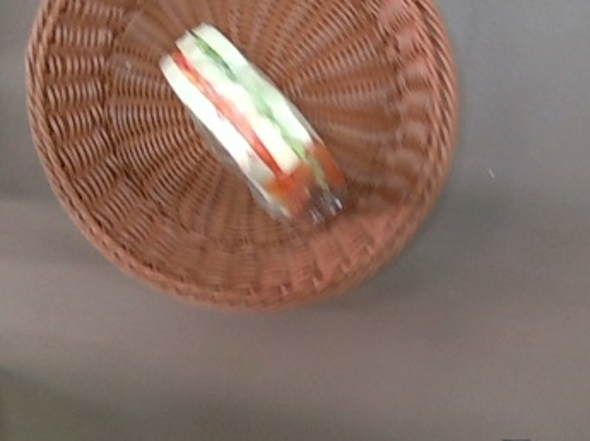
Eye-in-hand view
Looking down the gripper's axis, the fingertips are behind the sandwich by 26 centimeters.
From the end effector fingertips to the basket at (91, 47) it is 40 centimeters.
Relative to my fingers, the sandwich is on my left.
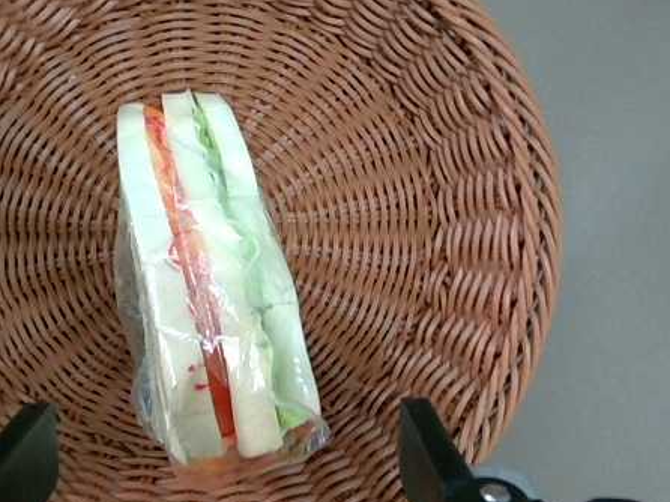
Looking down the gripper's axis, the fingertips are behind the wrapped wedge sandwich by 3 centimeters.
